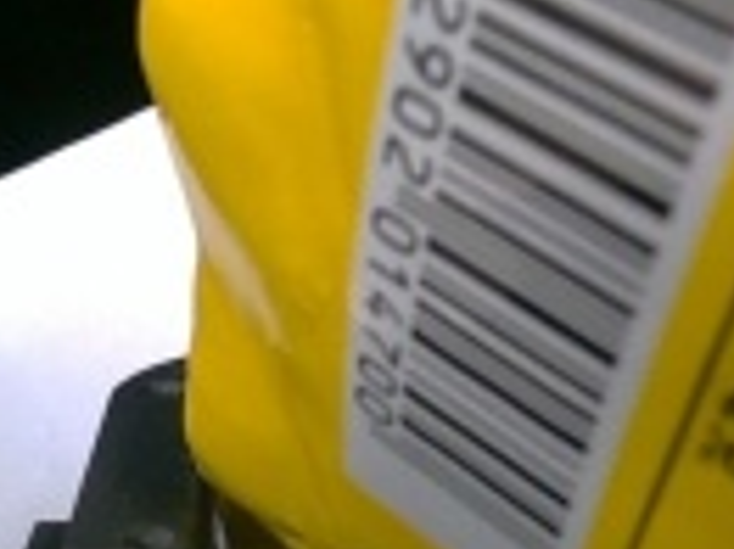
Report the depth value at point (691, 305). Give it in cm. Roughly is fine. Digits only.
5
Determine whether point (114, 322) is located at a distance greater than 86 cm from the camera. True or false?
false
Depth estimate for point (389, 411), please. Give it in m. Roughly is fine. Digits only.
0.07
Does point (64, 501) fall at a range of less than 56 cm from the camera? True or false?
true
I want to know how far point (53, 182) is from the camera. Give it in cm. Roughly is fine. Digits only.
41
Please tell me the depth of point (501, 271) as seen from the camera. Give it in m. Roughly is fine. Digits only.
0.06
